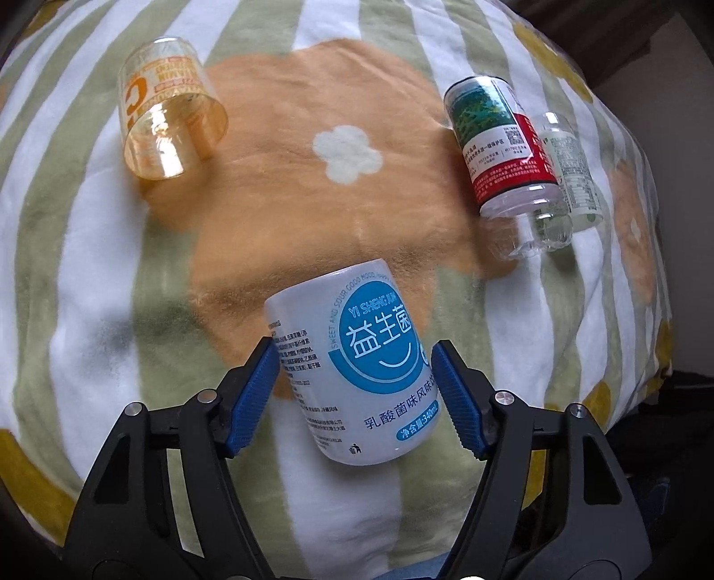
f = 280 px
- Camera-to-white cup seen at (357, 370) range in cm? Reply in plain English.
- About 9 cm.
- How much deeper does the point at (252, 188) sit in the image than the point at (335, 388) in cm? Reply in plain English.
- Looks like 5 cm.
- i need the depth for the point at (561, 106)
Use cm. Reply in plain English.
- I'd say 27 cm.
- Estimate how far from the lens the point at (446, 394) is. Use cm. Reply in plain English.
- Approximately 9 cm.
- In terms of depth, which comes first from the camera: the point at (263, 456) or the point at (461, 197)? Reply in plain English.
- Pretty sure it's the point at (263, 456).
